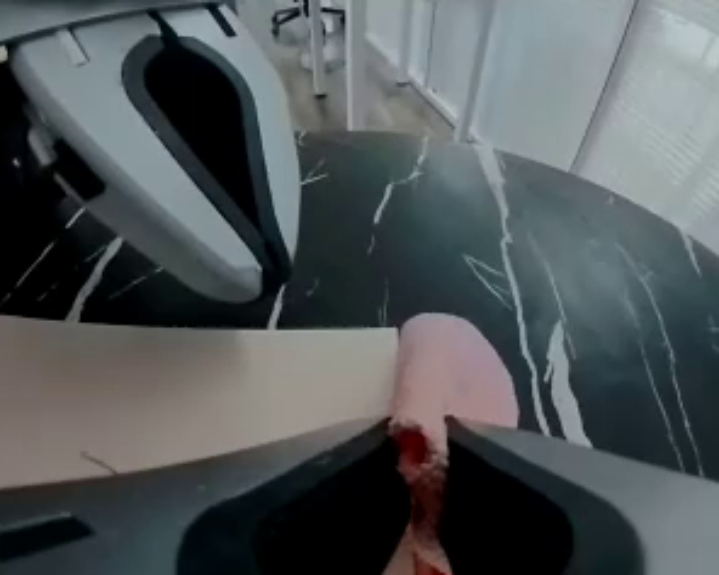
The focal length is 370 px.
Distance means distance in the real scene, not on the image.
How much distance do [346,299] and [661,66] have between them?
3.292 ft

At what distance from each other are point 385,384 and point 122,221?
4.00 inches

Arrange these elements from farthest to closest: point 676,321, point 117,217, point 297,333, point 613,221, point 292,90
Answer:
1. point 292,90
2. point 613,221
3. point 676,321
4. point 297,333
5. point 117,217

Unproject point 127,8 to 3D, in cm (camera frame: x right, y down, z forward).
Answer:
(-8.1, -8.8, 9.4)

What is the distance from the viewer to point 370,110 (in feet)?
5.89

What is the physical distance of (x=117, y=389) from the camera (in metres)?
0.14

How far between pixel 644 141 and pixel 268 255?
1083 millimetres

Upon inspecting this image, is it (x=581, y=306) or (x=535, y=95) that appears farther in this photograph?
(x=535, y=95)

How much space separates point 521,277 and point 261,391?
7.01 inches

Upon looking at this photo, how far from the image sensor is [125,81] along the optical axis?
95 mm

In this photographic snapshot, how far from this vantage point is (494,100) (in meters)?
1.29

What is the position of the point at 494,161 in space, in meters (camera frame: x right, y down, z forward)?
(0.123, -0.116, 0.308)

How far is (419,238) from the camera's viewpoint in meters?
0.26

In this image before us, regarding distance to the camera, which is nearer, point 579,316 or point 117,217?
point 117,217

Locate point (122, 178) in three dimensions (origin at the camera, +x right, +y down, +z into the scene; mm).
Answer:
(-65, -28, 91)

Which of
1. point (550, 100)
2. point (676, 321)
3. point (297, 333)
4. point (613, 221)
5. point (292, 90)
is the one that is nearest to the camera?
point (297, 333)

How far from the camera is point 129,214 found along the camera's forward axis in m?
0.10

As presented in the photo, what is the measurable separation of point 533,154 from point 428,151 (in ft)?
3.68

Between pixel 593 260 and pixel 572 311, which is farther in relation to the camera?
pixel 593 260

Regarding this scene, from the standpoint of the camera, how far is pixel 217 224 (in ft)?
0.35

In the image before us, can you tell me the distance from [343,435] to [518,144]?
1436 millimetres

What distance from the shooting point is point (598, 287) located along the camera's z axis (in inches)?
8.66

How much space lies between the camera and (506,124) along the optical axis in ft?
4.20
